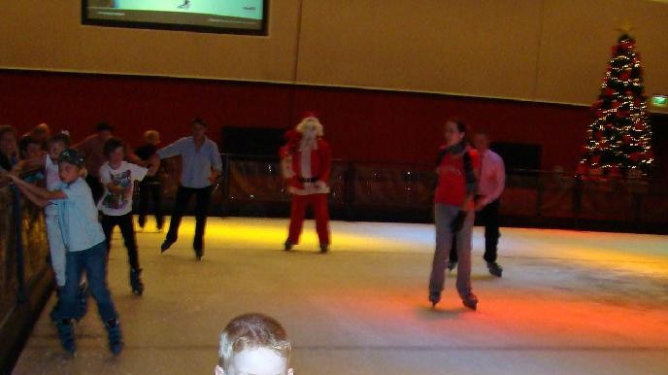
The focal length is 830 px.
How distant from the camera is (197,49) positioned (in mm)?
19656

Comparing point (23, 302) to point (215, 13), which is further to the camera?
point (215, 13)

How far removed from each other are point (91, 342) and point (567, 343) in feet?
11.5

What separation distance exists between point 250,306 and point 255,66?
44.1ft

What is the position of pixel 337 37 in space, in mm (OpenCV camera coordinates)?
(83, -3659, 20281)

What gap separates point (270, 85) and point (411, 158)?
421 cm

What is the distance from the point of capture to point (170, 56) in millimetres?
19594

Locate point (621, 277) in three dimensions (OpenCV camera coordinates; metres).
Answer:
(3.51, 1.10, 10.15)

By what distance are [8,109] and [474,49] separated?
11.4m

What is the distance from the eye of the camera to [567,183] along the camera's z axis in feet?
56.7

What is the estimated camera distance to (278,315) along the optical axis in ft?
22.6

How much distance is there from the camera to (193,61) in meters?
19.7

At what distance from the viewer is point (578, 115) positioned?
2236 centimetres

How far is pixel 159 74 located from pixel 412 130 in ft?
21.4

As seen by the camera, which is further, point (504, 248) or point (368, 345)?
point (504, 248)

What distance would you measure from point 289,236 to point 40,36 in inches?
423

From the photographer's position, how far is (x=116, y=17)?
19047 millimetres

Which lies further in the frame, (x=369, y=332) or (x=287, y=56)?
(x=287, y=56)

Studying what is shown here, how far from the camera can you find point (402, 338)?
627cm

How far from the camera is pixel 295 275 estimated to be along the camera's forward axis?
902 cm

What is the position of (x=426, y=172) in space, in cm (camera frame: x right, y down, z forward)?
(188, -31, 1686)

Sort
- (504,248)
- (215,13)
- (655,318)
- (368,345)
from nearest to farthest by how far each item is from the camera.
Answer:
1. (368,345)
2. (655,318)
3. (504,248)
4. (215,13)

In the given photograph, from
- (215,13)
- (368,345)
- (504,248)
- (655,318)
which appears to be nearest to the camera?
(368,345)
